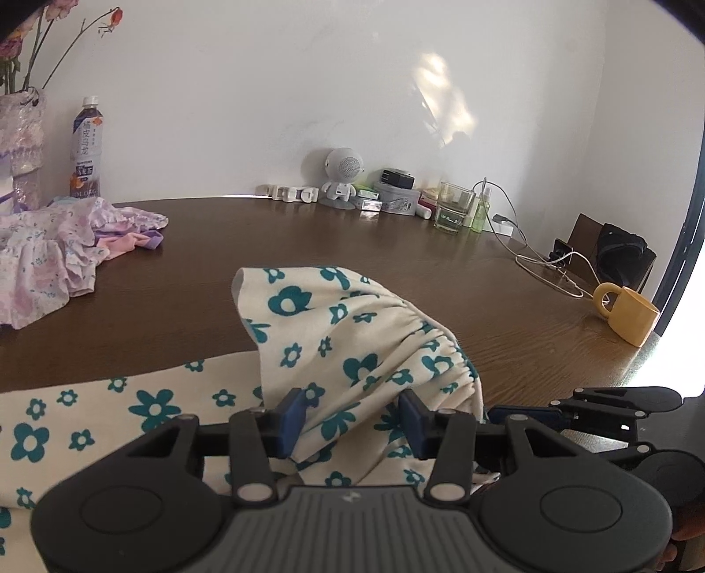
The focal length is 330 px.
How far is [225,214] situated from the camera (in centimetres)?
49.4

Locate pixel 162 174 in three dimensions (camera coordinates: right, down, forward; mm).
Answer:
(-362, -277, 507)

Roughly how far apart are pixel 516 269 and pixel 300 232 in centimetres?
41.6

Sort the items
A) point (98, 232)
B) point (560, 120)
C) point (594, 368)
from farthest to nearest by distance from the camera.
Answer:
1. point (560, 120)
2. point (594, 368)
3. point (98, 232)

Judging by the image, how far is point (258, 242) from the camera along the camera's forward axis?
415 millimetres

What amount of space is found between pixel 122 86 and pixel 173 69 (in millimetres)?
101

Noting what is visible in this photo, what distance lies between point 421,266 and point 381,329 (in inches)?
11.84

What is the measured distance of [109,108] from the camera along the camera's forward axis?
1.207 ft

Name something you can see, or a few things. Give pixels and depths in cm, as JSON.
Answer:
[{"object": "yellow mug", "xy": [626, 313], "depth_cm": 43.3}]

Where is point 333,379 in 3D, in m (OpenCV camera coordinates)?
(-0.009, 0.030, 0.161)

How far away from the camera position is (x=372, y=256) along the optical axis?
1.480ft

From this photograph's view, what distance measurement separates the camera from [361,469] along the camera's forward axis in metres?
0.14

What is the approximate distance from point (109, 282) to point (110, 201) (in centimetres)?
35.8

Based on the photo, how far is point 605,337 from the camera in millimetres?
415

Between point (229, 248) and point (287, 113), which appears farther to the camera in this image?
point (287, 113)

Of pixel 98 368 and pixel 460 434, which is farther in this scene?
pixel 98 368

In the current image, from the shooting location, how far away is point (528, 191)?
1048 mm

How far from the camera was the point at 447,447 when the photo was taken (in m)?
0.08
